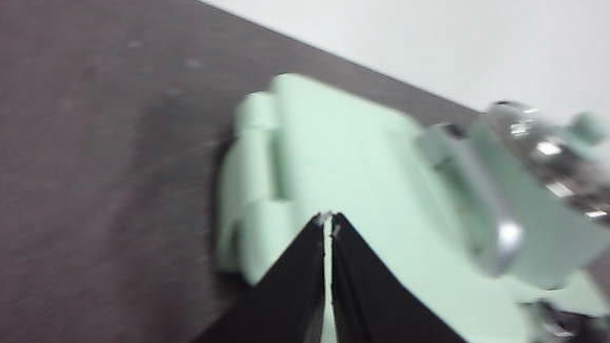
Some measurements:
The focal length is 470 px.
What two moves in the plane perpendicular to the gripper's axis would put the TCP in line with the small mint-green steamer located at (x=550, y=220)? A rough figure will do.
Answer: Right by 17 cm, down by 14 cm
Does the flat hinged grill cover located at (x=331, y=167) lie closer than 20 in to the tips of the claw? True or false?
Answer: True
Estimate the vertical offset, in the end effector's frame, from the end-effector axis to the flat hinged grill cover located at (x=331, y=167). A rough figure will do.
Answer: Down by 8 cm
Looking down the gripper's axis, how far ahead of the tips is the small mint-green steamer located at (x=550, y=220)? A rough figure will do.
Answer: Roughly 22 cm
